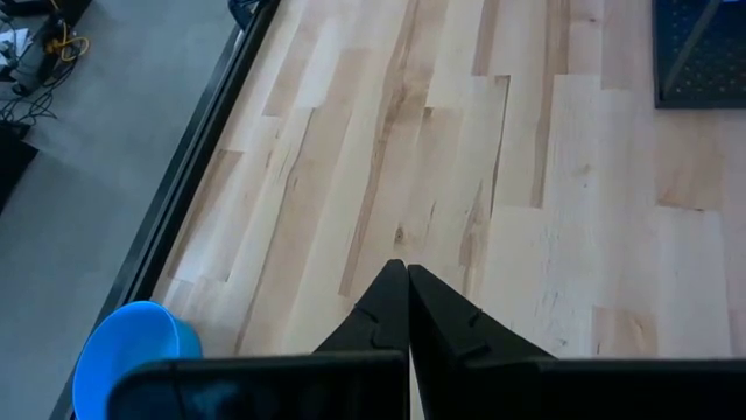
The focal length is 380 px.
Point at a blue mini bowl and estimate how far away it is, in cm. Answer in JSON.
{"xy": [141, 336], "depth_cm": 39.6}
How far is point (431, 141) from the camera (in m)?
0.41
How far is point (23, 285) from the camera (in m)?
1.80
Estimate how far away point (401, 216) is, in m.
0.38
